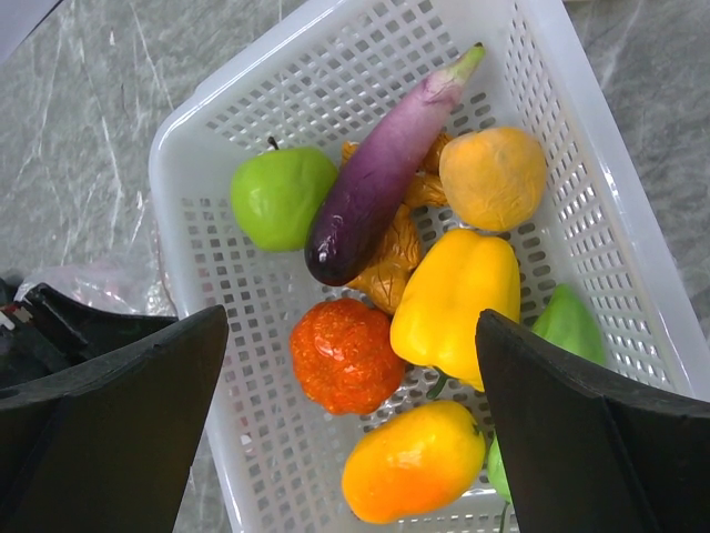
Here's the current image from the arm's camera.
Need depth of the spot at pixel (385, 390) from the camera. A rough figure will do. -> 28 centimetres
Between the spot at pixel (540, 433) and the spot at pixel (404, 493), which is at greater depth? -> the spot at pixel (404, 493)
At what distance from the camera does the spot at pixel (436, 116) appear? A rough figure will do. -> 26 centimetres
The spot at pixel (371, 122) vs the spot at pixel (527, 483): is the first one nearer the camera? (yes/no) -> no
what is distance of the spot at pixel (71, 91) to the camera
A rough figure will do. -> 53 centimetres
